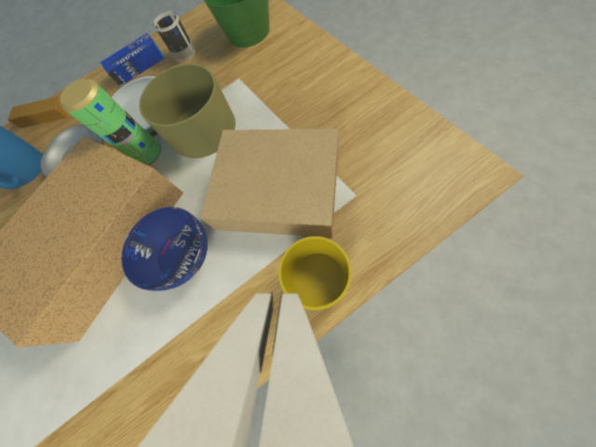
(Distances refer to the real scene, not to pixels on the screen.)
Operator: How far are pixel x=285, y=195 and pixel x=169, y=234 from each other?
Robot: Around 192 millimeters
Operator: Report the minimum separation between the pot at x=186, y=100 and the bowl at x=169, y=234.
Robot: Around 111 millimeters
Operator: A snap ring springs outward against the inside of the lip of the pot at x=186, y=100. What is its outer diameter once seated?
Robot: Around 116 millimeters
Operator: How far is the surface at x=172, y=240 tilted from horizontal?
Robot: Around 1 deg
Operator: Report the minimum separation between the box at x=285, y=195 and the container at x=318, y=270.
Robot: Around 17 millimeters
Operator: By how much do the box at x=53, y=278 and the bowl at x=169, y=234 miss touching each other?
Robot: Around 7 millimeters
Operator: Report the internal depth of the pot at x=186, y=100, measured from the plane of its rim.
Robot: Around 75 millimeters
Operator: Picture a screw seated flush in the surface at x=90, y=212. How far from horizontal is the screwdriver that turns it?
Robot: Around 90 deg
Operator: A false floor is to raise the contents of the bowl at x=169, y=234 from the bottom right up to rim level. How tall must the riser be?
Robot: Around 42 millimeters
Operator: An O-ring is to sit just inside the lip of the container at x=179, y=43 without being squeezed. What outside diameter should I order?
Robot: Around 46 millimeters
